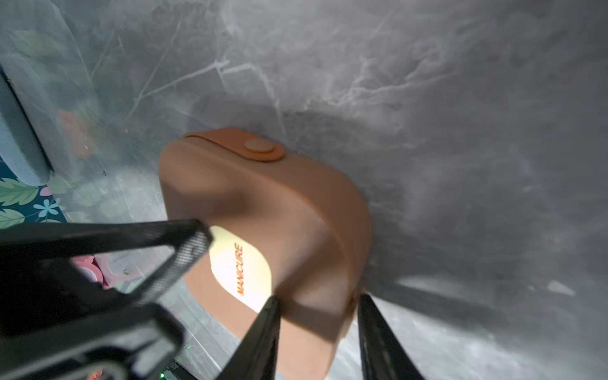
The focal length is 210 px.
What offset, measured in the gripper's frame, separates the fingertips from the brown rounded-square plastic case located at 286,202?
[1] left 0.8 cm, up 5.1 cm, back 0.0 cm
[2] left 0.8 cm, down 5.1 cm, back 0.0 cm
1

